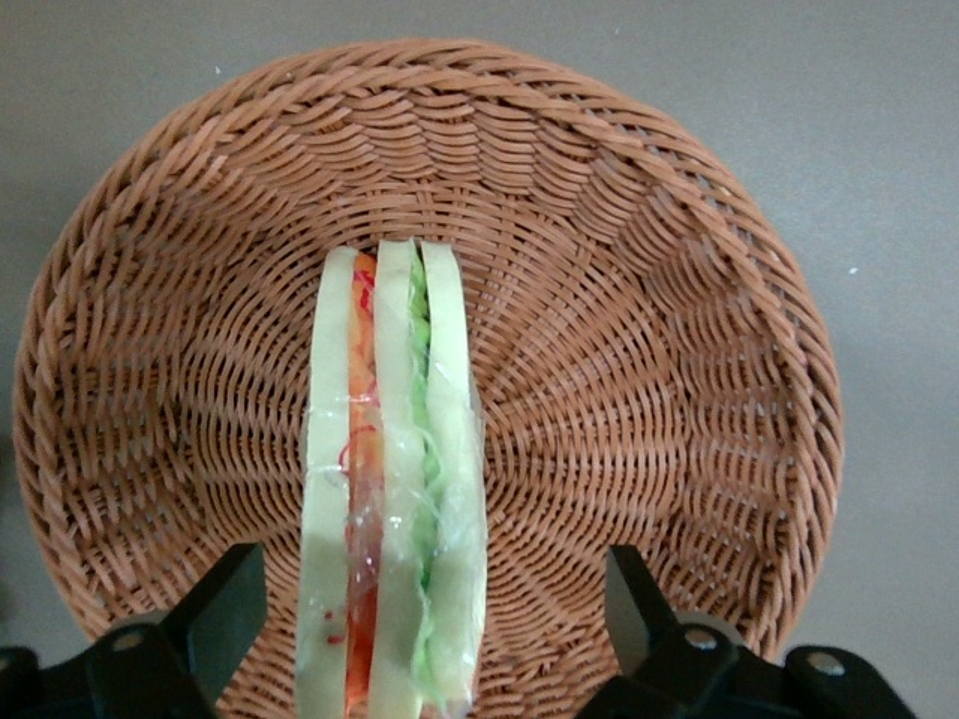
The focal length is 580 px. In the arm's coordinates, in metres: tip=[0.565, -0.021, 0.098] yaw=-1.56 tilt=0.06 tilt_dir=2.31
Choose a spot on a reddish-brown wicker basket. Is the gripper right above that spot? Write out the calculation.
Reddish-brown wicker basket: at (654, 358)
Going straight down, the gripper lands at: (440, 553)
Offset right in the picture ~ 0.077 m
Offset up in the picture ~ 0.039 m
Picture right, in the arm's axes = (cos(yaw), sin(yaw)) = (cos(-1.56), sin(-1.56)) = (0.011, -1.000)
Picture up, in the arm's axes = (-sin(yaw), cos(yaw)) = (1.000, 0.011)
Move = offset right * picture right + offset up * picture up = 0.077 * (0.011, -1.000) + 0.039 * (1.000, 0.011) = (0.040, -0.077) m
New position = tip + move = (0.565, -0.021) + (0.040, -0.077) = (0.605, -0.098) m
Length of the move = sqrt(0.040**2 + (-0.077)**2) = 0.087 m
Lined up (within 0.02 m)? 0.087 >= 0.02, so no
